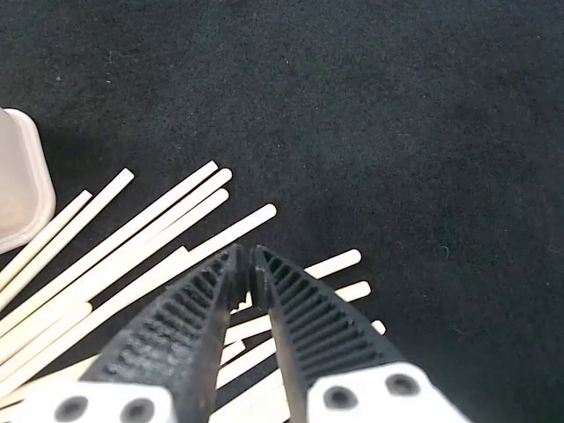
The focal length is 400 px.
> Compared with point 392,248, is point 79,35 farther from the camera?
yes
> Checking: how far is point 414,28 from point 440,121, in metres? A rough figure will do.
0.05
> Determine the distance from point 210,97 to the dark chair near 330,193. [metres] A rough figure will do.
not visible
